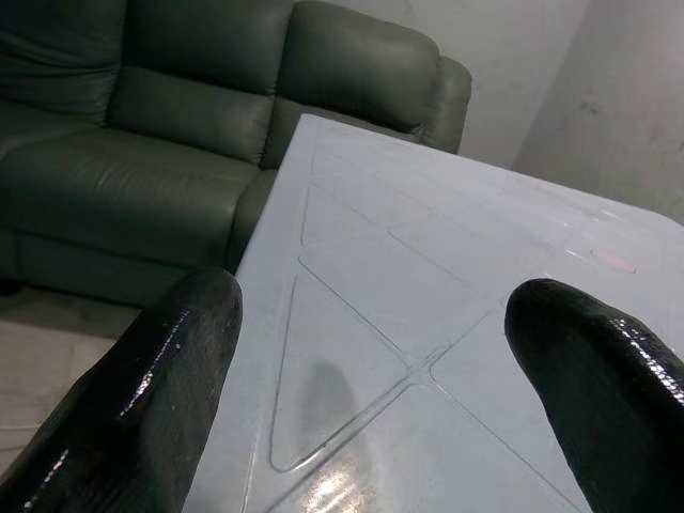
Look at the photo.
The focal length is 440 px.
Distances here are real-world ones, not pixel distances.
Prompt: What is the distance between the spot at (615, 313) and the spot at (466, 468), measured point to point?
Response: In the real scene, the spot at (615, 313) and the spot at (466, 468) are separated by 5.0 inches, point to point.

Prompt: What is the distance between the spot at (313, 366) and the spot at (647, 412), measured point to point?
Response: In the real scene, the spot at (313, 366) and the spot at (647, 412) are separated by 6.3 inches, point to point.

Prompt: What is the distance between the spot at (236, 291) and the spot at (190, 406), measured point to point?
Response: In the real scene, the spot at (236, 291) and the spot at (190, 406) are separated by 1.2 inches, point to point.

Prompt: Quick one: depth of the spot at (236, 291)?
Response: The camera is separated from the spot at (236, 291) by 3.9 inches.

